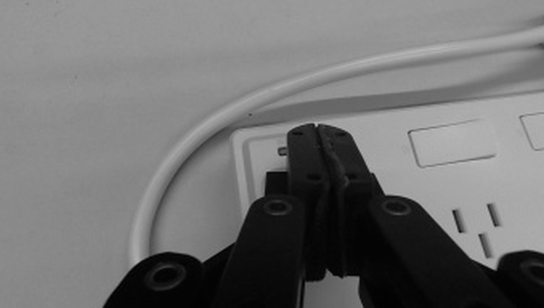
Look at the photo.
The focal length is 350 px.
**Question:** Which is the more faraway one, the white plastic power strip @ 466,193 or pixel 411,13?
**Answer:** The farther one is pixel 411,13.

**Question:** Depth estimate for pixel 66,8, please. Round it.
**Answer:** Its depth is about 17cm.

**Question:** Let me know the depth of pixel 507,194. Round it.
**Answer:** 11cm from the camera.

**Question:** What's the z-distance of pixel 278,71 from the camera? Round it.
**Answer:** It's roughly 16cm from the lens.

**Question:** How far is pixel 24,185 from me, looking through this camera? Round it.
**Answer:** I'd say 14cm.

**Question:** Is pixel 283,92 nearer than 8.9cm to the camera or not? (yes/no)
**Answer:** no

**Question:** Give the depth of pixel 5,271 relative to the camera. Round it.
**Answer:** 13cm.

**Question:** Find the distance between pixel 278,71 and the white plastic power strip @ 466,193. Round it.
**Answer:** I get 9cm.

